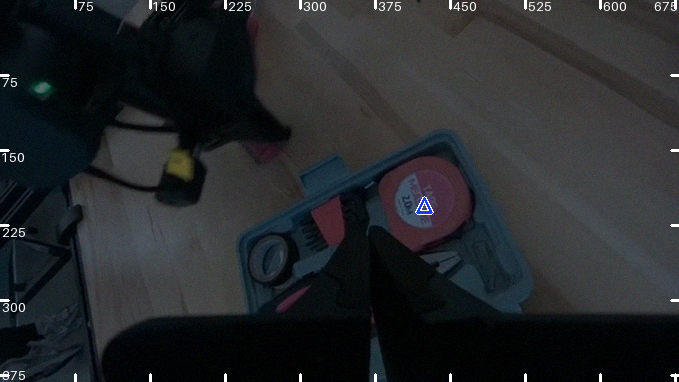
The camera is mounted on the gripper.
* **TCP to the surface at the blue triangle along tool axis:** 4.5 inches
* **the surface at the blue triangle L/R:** right
